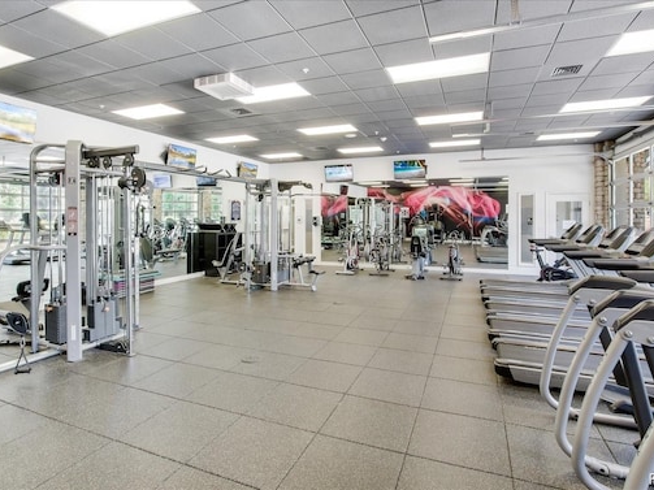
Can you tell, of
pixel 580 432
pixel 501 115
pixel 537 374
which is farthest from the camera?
pixel 501 115

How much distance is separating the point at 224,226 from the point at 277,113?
385 centimetres

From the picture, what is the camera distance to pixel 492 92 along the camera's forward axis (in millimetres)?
5733

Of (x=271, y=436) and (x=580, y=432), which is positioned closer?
(x=580, y=432)

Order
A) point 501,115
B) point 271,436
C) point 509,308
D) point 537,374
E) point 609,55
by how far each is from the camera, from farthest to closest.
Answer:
1. point 501,115
2. point 509,308
3. point 609,55
4. point 537,374
5. point 271,436

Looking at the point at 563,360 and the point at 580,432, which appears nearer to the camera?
the point at 580,432

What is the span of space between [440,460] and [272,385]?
1.45 meters

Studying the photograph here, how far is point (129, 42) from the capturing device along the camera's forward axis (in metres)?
4.07

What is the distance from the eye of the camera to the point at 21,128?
561 cm

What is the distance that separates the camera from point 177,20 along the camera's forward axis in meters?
3.64

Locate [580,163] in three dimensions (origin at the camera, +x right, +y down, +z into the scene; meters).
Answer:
(5.87, -1.90, 9.58)

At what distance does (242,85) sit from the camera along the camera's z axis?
200 inches

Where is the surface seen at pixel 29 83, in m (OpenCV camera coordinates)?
(-3.83, -2.08, 5.15)

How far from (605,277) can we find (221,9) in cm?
352

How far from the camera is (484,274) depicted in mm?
9995

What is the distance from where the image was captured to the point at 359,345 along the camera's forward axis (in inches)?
171

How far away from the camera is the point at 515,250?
10.1m

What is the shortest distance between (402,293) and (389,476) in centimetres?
545

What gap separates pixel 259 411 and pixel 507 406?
69.7 inches

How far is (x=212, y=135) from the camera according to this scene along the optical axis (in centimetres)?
851

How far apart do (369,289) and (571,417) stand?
5123 mm

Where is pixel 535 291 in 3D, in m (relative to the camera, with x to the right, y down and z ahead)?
(3.29, 0.74, 6.52)

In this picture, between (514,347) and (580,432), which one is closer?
(580,432)
